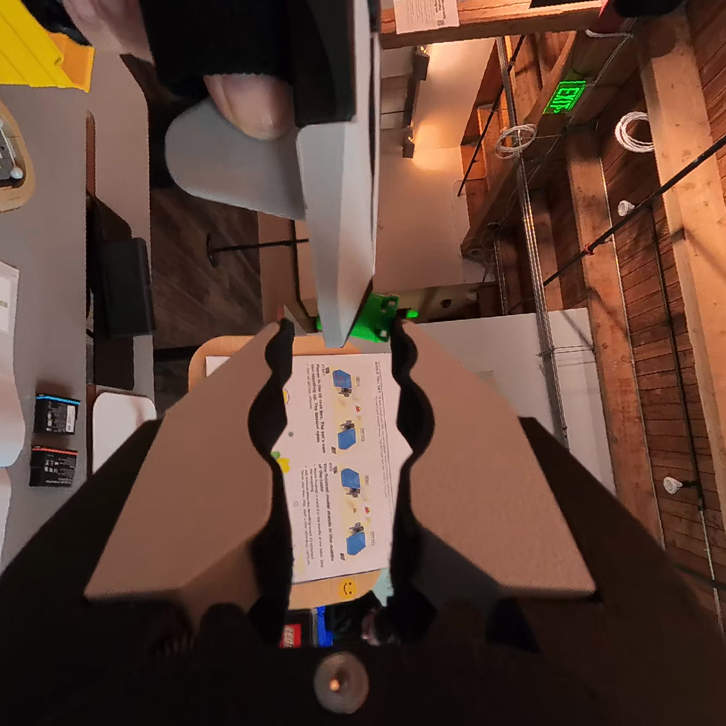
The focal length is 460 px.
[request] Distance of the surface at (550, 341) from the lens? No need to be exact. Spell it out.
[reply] four hundred fifty-three centimetres
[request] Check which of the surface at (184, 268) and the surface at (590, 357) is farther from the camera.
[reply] the surface at (590, 357)
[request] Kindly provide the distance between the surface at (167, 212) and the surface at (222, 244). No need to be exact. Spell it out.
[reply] one hundred five centimetres
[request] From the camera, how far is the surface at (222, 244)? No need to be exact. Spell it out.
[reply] three hundred sixty-seven centimetres
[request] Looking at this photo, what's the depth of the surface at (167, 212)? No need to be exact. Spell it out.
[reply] two hundred sixty-three centimetres
